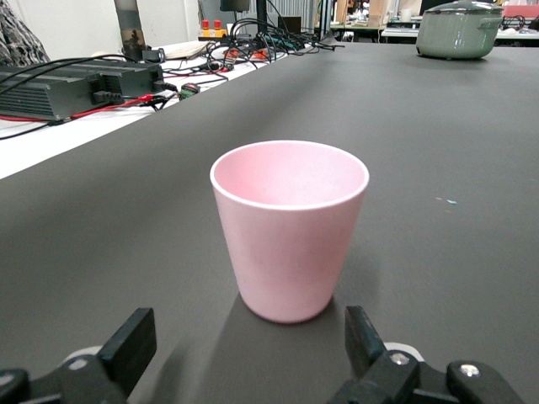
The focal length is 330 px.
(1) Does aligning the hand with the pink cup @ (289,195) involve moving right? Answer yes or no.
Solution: yes
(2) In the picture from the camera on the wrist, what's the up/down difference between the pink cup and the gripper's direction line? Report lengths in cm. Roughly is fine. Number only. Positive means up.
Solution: 7
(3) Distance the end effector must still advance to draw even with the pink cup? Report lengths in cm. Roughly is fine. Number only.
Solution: 4
